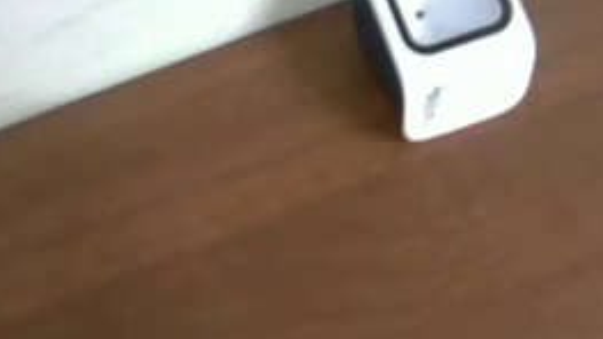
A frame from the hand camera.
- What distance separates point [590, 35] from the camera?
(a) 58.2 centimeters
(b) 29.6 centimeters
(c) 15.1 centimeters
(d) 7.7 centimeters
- (a) 58.2 centimeters
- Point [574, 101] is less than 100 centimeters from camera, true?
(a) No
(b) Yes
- (b) Yes
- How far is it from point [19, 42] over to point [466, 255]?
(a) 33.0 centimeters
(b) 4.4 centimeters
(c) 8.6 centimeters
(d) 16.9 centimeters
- (a) 33.0 centimeters
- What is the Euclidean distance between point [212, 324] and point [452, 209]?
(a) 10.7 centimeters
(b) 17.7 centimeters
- (b) 17.7 centimeters
